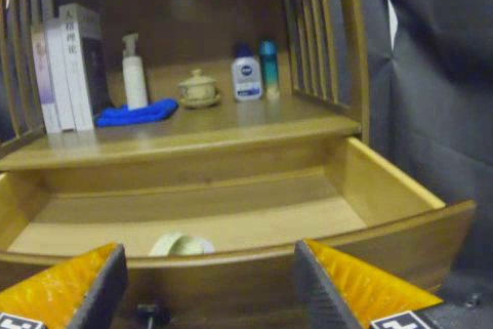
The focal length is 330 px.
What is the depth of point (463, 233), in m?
0.206
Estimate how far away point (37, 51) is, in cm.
56.7
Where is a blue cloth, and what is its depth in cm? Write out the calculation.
Location: (156, 111)
Edges: (97, 120), (177, 107)
Apparent size = sqrt((177 - 97)^2 + (120 - 107)^2) = 81 px
Physical size: about 16.0 cm
Distance = focal length * physical size / apparent size = 330 * 16.0 / 81 = 65.2 cm
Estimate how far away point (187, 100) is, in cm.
67.7
